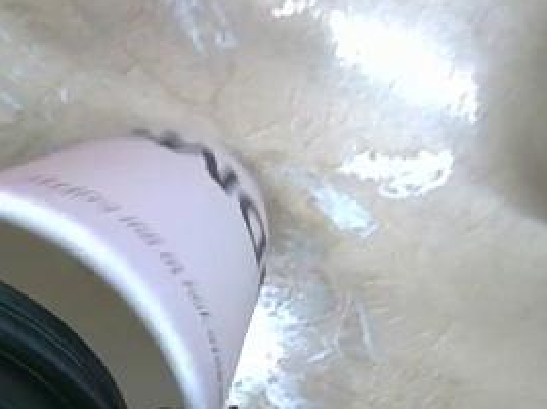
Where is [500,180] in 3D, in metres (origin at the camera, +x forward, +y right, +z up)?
(0.249, 0.067, 0.006)

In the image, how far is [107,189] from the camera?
15.1cm

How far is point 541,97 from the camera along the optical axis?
245 mm

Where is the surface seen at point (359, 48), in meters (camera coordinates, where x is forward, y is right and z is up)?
(0.243, 0.024, 0.044)

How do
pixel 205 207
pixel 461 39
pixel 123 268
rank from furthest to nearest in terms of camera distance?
1. pixel 461 39
2. pixel 205 207
3. pixel 123 268

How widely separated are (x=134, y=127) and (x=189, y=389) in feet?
0.436

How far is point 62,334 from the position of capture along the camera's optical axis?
123 mm

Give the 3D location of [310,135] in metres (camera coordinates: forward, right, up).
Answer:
(0.248, 0.011, 0.020)

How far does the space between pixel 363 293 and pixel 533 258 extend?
0.052 meters

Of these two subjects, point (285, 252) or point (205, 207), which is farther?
point (285, 252)

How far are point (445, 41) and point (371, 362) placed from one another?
99 millimetres

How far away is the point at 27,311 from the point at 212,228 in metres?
0.062

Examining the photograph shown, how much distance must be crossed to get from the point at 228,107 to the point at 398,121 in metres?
0.050

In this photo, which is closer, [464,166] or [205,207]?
[205,207]

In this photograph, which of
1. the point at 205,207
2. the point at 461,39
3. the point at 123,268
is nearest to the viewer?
the point at 123,268

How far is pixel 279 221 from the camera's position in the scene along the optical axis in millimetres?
251

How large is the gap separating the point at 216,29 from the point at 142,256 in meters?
0.125

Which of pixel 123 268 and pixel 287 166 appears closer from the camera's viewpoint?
pixel 123 268

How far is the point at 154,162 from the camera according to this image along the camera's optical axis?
0.188 meters

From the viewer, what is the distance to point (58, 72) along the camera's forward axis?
0.245 m

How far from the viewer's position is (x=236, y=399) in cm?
26.1

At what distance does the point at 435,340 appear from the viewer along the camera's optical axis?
25.8 centimetres

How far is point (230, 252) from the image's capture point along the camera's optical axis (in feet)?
0.593
